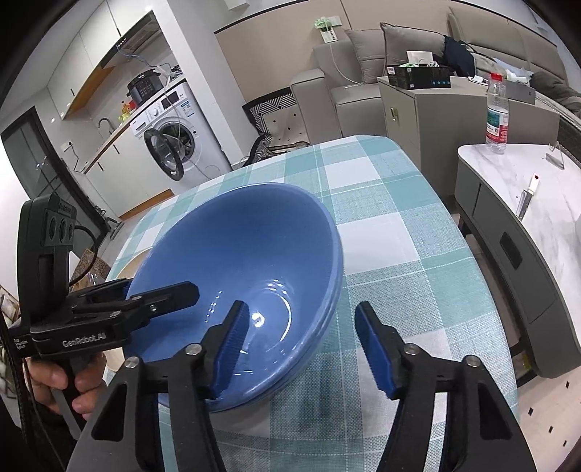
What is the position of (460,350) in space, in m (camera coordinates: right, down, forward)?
(0.125, 0.078, 0.128)

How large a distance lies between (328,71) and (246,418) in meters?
1.87

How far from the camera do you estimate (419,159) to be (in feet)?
1.92

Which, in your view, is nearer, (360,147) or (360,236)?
(360,236)

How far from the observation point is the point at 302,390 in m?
0.15

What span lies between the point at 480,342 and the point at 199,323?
0.24 m

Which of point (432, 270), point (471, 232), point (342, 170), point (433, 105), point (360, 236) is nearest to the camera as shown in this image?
point (432, 270)

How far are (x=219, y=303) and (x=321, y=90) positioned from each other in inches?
44.24

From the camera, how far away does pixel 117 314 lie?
3.86 inches

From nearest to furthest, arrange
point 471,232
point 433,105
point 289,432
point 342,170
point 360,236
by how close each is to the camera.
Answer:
point 289,432 < point 360,236 < point 342,170 < point 433,105 < point 471,232

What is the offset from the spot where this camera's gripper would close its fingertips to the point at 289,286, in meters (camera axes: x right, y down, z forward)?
(-0.011, -0.007, 0.054)

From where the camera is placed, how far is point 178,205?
471mm

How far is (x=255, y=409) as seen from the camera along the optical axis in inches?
5.94

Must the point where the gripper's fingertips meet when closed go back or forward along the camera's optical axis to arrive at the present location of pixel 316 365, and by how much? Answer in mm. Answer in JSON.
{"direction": "forward", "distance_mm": 35}

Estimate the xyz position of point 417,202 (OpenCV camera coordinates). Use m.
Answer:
(0.142, -0.059, 0.242)

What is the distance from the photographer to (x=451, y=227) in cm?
20.2

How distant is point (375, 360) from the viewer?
82 mm

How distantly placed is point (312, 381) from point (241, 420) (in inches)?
2.94

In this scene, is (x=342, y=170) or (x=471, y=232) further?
(x=471, y=232)

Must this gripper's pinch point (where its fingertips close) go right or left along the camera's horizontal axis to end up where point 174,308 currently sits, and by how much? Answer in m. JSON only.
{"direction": "left", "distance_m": 0.096}

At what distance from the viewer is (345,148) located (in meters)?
0.38

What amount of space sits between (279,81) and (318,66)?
34.8 cm

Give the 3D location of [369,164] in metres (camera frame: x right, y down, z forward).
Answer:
(0.108, -0.137, 0.324)

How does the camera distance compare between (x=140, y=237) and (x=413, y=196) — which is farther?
(x=140, y=237)

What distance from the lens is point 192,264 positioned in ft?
0.62

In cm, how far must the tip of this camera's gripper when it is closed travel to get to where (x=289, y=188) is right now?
8.6

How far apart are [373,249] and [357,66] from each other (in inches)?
66.43
